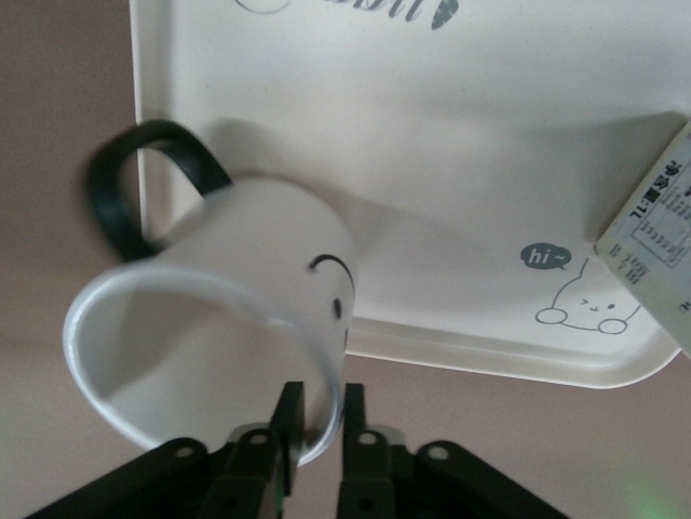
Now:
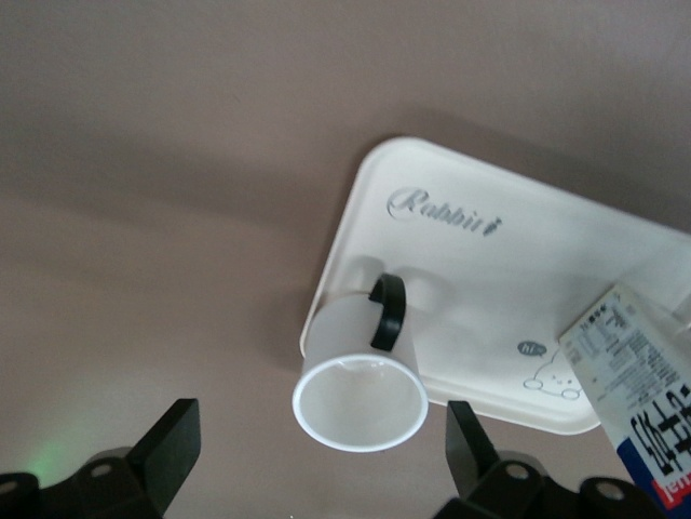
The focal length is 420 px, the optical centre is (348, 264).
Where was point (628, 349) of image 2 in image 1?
out of view
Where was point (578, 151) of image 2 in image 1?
out of view
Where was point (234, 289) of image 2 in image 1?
[16, 199]
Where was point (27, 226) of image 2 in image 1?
out of view
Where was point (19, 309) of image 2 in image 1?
out of view
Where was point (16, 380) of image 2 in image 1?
out of view
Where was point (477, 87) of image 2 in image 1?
out of view
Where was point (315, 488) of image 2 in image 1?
hidden
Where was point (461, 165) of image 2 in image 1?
out of view
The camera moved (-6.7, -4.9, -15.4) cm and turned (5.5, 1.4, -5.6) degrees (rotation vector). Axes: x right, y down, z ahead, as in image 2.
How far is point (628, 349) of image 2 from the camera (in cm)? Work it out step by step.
Same point in image 1: out of view, so can't triangulate
Depth by eye ~ 29.2 cm
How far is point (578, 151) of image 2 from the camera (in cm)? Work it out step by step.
Same point in image 1: out of view, so can't triangulate
Depth by eye ~ 29.2 cm
